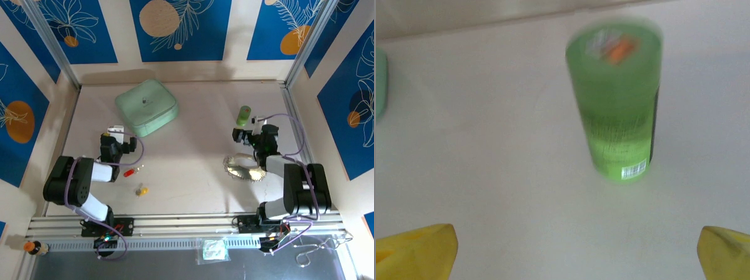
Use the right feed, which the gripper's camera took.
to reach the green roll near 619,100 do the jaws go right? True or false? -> True
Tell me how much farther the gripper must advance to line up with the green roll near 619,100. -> I'd say 5.2 cm.
